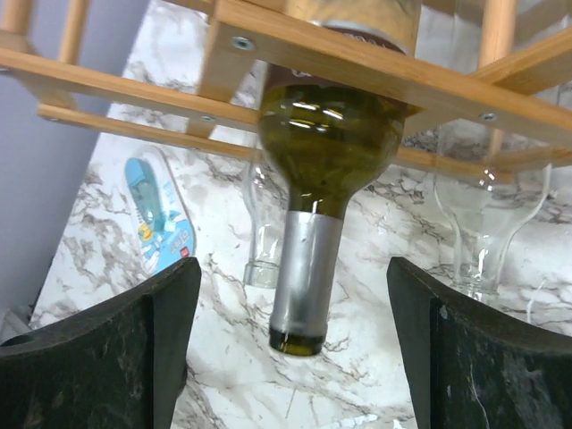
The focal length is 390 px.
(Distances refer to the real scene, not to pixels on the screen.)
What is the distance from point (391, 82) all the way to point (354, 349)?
250 mm

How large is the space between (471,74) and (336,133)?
60 millimetres

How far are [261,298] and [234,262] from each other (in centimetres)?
4.8

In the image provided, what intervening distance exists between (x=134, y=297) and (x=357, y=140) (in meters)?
0.116

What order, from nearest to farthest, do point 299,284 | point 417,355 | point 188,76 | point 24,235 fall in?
point 417,355 → point 299,284 → point 188,76 → point 24,235

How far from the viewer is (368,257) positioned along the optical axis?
334 mm

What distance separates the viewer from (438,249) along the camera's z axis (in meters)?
0.307

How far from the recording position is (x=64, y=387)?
6.8 cm

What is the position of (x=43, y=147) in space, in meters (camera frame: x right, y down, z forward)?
(-0.319, -0.088, 0.527)

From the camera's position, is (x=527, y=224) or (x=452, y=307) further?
(x=527, y=224)

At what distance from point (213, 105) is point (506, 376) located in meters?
0.199

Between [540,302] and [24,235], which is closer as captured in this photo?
[540,302]

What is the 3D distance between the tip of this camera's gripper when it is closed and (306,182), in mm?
52

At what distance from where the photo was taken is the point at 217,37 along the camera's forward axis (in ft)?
0.433

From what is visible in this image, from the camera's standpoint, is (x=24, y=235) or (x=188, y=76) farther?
(x=24, y=235)

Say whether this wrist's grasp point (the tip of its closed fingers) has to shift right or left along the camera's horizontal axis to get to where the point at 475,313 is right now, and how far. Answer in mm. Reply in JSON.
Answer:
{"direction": "right", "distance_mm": 41}

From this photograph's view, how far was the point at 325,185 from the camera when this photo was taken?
184mm

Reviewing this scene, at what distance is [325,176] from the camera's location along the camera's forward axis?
183 millimetres

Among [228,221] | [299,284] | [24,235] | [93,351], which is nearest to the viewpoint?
[93,351]

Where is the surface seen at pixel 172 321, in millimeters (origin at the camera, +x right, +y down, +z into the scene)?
(-34, 33, 121)

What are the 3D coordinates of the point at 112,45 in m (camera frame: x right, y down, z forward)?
(-0.237, -0.232, 0.542)

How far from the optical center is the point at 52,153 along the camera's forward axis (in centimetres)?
53.9

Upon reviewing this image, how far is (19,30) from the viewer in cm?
20.2

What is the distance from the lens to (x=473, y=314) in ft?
0.286

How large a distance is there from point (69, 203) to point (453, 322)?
2.004 feet

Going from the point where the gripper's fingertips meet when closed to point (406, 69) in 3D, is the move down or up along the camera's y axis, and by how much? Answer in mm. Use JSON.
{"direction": "up", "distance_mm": 72}

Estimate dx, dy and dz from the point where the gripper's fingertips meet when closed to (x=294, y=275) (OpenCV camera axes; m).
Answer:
(0.001, 0.010, 0.039)
